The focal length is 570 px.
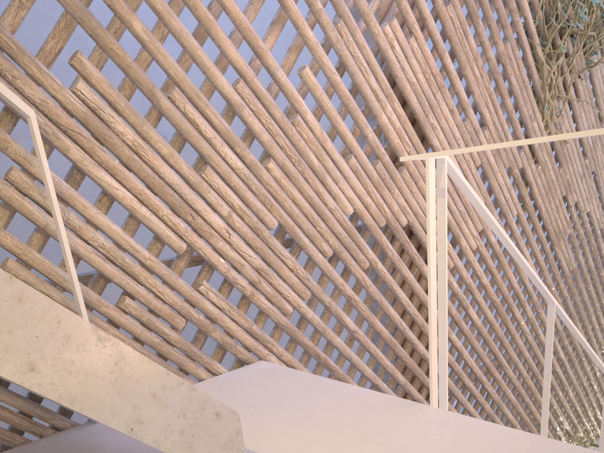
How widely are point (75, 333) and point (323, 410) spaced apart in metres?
0.62

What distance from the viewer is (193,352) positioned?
1.50 meters

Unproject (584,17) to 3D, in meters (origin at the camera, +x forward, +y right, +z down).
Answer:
(2.85, 1.19, -0.82)

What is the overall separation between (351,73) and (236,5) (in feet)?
1.44

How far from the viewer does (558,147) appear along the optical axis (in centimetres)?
300

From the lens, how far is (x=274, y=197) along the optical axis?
175 cm

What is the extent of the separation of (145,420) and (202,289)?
0.76 meters

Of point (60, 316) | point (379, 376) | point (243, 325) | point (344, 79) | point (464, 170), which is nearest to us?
point (60, 316)

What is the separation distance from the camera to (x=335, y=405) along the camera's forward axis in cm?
122

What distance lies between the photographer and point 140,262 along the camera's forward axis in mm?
1442

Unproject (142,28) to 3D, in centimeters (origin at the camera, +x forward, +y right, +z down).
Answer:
(148, -34, -39)

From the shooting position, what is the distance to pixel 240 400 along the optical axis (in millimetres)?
1322

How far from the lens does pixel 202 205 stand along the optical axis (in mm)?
1552

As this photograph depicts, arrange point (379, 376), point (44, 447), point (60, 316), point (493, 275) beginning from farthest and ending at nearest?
point (493, 275)
point (379, 376)
point (44, 447)
point (60, 316)

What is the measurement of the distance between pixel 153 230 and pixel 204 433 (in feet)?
2.30

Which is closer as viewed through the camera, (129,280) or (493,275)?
(129,280)

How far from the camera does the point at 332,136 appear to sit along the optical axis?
198cm

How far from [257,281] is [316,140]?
1.48 ft

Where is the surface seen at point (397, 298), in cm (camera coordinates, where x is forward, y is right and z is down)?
(215, 35, 25)

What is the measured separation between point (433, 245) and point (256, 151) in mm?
2571

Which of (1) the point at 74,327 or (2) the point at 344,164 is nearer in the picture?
(1) the point at 74,327

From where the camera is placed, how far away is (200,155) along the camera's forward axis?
1.59 metres

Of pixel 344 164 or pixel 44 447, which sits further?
pixel 344 164
